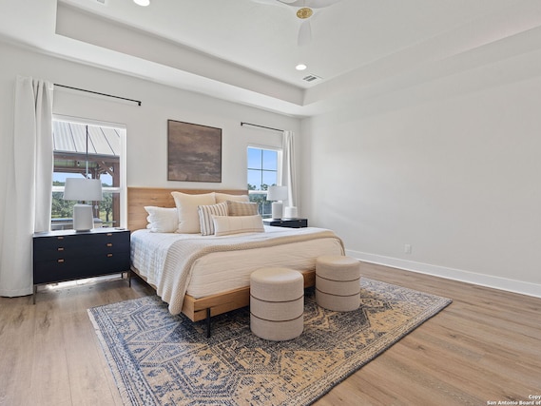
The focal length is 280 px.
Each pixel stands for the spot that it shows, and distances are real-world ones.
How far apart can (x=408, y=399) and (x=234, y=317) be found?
4.78ft

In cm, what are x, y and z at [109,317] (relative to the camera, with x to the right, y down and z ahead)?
(-146, 103, 250)

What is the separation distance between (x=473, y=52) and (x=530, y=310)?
280 centimetres

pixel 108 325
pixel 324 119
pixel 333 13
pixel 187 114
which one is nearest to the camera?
pixel 108 325

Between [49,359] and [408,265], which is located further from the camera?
[408,265]

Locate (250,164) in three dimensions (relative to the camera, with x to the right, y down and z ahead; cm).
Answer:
(-38, -73, 525)

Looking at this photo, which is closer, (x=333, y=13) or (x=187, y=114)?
(x=333, y=13)

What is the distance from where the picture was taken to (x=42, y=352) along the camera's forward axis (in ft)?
6.34

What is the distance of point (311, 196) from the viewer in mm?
5798

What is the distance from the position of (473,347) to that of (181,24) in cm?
396

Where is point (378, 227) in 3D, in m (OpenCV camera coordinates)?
(1.80, 0.41, 4.70)

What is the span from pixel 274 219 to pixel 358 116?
2.33 metres

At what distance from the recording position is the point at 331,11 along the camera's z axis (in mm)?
2768

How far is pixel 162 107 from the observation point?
4.05m

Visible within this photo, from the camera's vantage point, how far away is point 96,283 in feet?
11.3

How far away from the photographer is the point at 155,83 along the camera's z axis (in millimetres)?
3968

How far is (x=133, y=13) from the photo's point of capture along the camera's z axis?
2.80 meters

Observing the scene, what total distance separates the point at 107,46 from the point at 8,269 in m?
2.61

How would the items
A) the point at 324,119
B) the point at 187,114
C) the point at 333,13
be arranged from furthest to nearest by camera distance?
the point at 324,119, the point at 187,114, the point at 333,13

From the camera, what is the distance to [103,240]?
3141 millimetres

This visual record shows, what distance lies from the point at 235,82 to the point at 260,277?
2999mm

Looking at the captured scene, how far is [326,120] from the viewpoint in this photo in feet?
17.9

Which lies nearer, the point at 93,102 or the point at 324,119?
the point at 93,102
